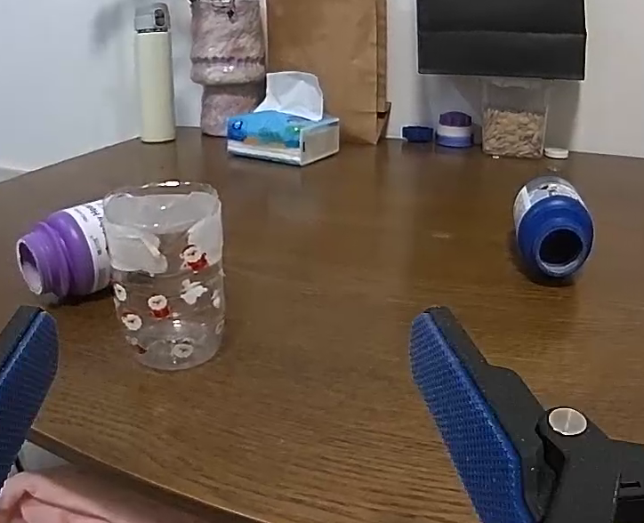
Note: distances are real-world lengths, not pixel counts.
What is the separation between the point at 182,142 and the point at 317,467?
0.74m

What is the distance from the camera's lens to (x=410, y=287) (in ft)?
1.31

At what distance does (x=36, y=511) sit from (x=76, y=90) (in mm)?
1058

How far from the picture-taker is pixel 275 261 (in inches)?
17.24

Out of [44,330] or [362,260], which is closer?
[44,330]

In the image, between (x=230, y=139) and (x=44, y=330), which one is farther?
(x=230, y=139)

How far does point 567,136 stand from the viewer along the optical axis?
2.732 ft

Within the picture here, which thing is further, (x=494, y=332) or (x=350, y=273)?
(x=350, y=273)

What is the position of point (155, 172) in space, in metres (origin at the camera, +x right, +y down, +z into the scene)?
(-0.223, -0.118, 0.702)

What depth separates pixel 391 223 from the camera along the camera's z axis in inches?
20.77

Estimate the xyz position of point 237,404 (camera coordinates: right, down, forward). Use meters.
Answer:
(-0.041, 0.074, 0.273)

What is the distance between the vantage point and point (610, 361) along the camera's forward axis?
29.8 centimetres

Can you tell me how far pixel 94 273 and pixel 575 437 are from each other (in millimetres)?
334

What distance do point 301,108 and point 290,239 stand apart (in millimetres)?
335

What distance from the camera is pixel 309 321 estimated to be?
354 mm

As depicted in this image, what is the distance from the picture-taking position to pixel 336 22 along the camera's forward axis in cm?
82.8

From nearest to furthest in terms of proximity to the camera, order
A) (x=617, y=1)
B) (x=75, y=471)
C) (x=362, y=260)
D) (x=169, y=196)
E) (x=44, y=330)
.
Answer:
(x=44, y=330)
(x=169, y=196)
(x=75, y=471)
(x=362, y=260)
(x=617, y=1)

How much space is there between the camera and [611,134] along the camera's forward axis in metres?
0.81

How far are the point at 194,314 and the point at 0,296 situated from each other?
0.18m

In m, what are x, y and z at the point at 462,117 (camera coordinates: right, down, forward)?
(0.235, -0.225, 0.852)

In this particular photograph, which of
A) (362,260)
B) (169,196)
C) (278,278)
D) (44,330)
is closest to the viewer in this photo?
(44,330)

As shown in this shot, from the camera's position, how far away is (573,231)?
372mm
